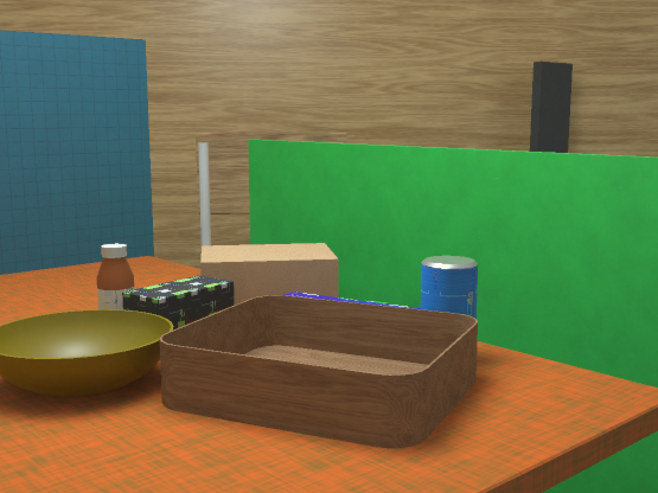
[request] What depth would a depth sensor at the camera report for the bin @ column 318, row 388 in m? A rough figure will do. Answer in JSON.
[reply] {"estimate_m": 0.74}
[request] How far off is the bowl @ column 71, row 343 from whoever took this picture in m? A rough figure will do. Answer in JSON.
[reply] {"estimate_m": 0.96}
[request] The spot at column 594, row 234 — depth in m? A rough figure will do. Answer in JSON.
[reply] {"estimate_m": 1.21}
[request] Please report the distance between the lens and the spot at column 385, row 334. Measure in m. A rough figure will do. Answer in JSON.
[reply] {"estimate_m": 0.96}
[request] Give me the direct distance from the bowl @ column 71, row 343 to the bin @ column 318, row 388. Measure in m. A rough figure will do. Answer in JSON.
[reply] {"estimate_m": 0.37}
